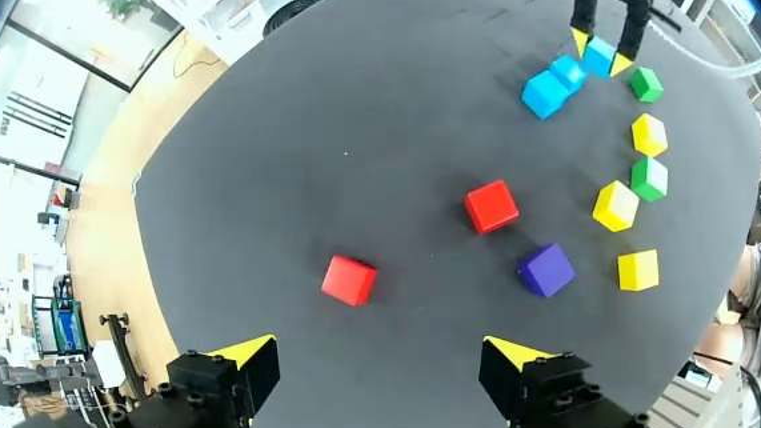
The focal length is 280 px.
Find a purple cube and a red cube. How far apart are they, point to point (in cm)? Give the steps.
Purple cube: at (547, 271), depth ≈ 17.5 cm
Red cube: at (491, 206), depth ≈ 19.2 cm
Offset across the image ≈ 6.2 cm
Depth offset = 19.2 − 17.5 = 1.7 cm
Straight-line distance = √(offset across the image² + depth offset²) = √(6.2² + 1.7²) = 6.4 cm
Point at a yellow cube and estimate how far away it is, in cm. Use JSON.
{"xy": [615, 211], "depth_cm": 16.5}
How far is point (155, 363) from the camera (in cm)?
127.5
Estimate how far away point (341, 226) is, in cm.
24.7
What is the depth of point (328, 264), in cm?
24.6
